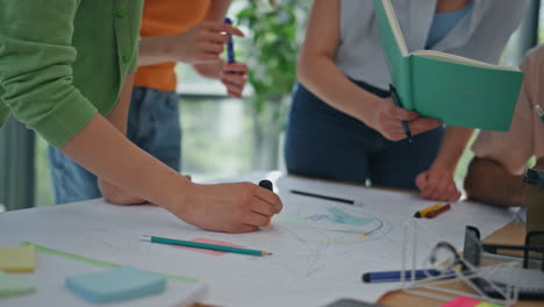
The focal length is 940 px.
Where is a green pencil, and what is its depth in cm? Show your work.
Location: (202, 245)
Edges: (140, 237), (271, 254)
Size in the image = √((271 - 140)² + (254 - 237)²) = 132 px
Actual size ≈ 17.0 cm
Distance = focal length × actual size / size in the image = 940 × 17.0 / 132 = 121.1 cm
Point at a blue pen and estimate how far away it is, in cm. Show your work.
Location: (398, 276)
Edges: (362, 278), (445, 273)
Size in the image = √((445 - 362)² + (278 - 273)²) = 83 px
Actual size ≈ 9.9 cm
Distance = focal length × actual size / size in the image = 940 × 9.9 / 83 = 112.1 cm
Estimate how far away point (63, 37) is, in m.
1.193
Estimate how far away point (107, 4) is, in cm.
141.3
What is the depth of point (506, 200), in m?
1.616
